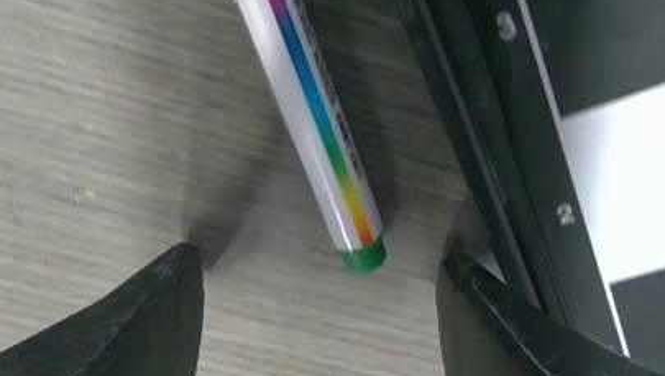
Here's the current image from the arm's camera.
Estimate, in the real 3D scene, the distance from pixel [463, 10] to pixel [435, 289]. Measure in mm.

71 mm.

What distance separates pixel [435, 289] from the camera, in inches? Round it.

6 in.

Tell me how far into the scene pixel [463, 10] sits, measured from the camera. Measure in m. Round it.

0.10 m.

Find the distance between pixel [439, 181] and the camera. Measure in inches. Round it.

5 in.

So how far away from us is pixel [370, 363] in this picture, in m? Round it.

0.17 m.

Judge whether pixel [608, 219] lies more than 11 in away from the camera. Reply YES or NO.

NO.

